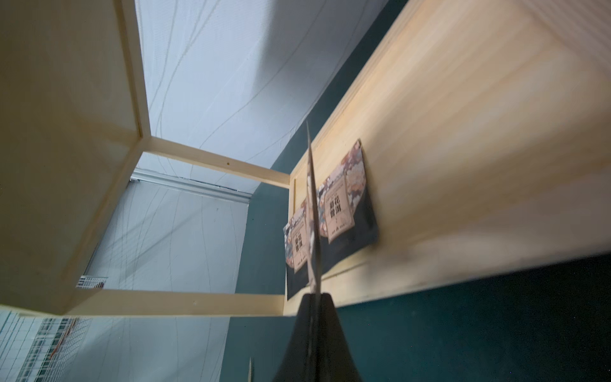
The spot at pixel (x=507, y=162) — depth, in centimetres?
8.8
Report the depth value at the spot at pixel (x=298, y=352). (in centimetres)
6.3
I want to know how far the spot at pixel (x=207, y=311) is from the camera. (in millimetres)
221
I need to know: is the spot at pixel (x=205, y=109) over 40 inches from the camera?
nope
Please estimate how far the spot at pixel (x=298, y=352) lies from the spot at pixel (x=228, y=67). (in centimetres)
39.5
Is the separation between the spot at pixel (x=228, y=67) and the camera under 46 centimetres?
yep
